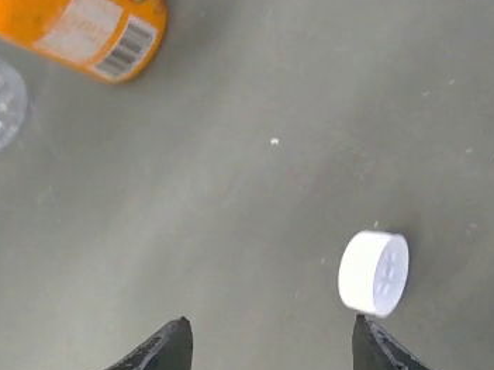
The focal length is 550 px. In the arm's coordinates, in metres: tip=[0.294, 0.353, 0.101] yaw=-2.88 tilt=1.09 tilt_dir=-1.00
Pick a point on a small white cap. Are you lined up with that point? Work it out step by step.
Small white cap: pixel (375, 259)
Spot straight below the gripper: (379, 332)
Error right in the picture ≈ 0.008 m
Error up in the picture ≈ 0.027 m
Picture right, in the arm's axes = (cos(yaw), sin(yaw)) = (cos(-2.88), sin(-2.88)) = (-0.966, -0.259)
Picture up, in the arm's axes = (-sin(yaw), cos(yaw)) = (0.259, -0.966)
Move = error right · picture right + error up · picture up = 0.008 · (-0.966, -0.259) + 0.027 · (0.259, -0.966) = (-0.001, -0.028) m
New position = tip + move = (0.294, 0.353) + (-0.001, -0.028) = (0.293, 0.325) m
Distance to move = √((-0.001)² + (-0.028)²) = 0.028 m
Lined up (within 0.02 m)? 0.028 ≥ 0.02, so no
